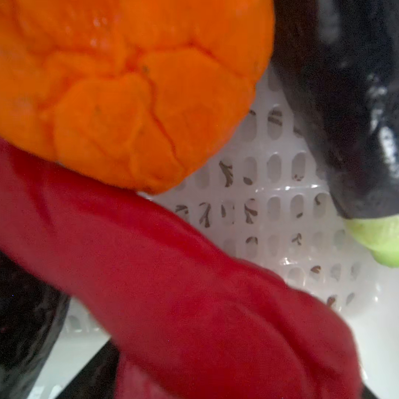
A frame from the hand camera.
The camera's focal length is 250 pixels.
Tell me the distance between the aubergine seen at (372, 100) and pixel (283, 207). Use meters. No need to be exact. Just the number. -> 0.06
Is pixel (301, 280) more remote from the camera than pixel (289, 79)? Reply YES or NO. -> YES
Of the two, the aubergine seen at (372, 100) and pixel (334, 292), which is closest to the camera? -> aubergine seen at (372, 100)
